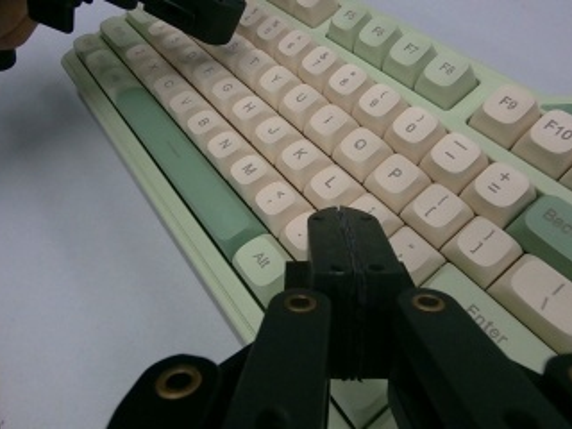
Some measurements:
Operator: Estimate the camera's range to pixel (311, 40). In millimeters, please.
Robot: Maybe 181 millimeters.
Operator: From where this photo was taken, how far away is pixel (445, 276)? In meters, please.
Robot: Somewhere near 0.116 meters.
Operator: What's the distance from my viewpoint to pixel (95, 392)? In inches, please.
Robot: I'd say 6.0 inches.
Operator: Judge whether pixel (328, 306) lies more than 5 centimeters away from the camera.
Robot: yes
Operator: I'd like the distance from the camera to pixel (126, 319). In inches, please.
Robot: 6.6 inches from the camera.
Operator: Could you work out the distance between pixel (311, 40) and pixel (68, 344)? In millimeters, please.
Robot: 172 millimeters or so.
